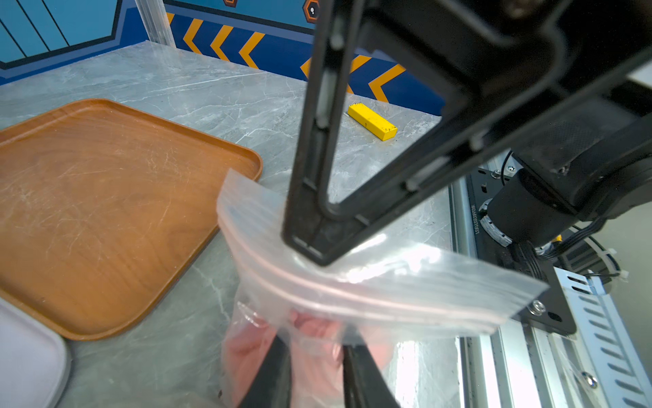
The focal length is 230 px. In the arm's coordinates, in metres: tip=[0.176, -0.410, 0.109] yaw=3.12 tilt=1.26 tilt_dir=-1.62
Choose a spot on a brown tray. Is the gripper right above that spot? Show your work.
Brown tray: pixel (112, 177)
Going straight down, the gripper lands at: (319, 329)
Gap right in the image ≈ -0.226 m
Gap up in the image ≈ 0.168 m
Image right, in the arm's axes = (cos(yaw), sin(yaw)) = (cos(3.12), sin(3.12)) = (-1.000, 0.022)
Image up, in the arm's axes = (-sin(yaw), cos(yaw)) = (-0.022, -1.000)
Move = gap right × image right + gap up × image up = -0.226 × (-1.000, 0.022) + 0.168 × (-0.022, -1.000) = (0.222, -0.173) m
Goal = tip + move = (0.176, -0.410) + (0.222, -0.173) = (0.398, -0.583) m
Length of the move = √(0.222² + (-0.173)²) = 0.281 m
Lined up (within 0.02 m)? 0.281 ≥ 0.02, so no
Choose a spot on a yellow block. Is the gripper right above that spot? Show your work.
Yellow block: pixel (367, 118)
Going straight down, the gripper lands at: (319, 329)
Gap right in the image ≈ 0.088 m
Gap up in the image ≈ 0.326 m
Image right, in the arm's axes = (cos(yaw), sin(yaw)) = (cos(3.12), sin(3.12)) = (-1.000, 0.022)
Image up, in the arm's axes = (-sin(yaw), cos(yaw)) = (-0.022, -1.000)
Move = gap right × image right + gap up × image up = 0.088 × (-1.000, 0.022) + 0.326 × (-0.022, -1.000) = (-0.095, -0.324) m
Goal = tip + move = (0.176, -0.410) + (-0.095, -0.324) = (0.081, -0.734) m
Length of the move = √((-0.095)² + (-0.324)²) = 0.338 m
Lined up (within 0.02 m)? 0.338 ≥ 0.02, so no
